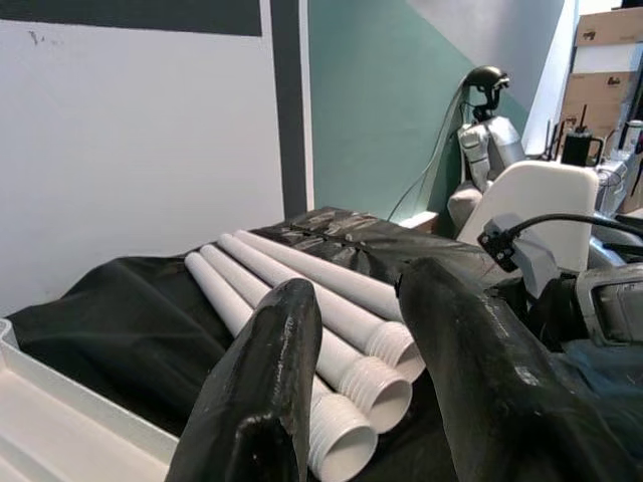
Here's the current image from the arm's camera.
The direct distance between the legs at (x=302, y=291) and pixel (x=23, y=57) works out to 0.506 m.
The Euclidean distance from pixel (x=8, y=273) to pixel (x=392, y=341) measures 0.414 m.
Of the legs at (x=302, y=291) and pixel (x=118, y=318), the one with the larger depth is pixel (x=118, y=318).
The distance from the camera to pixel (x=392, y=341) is 0.314 m.
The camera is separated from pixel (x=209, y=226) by 0.636 m.
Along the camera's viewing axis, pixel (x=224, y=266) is 0.500 m out.
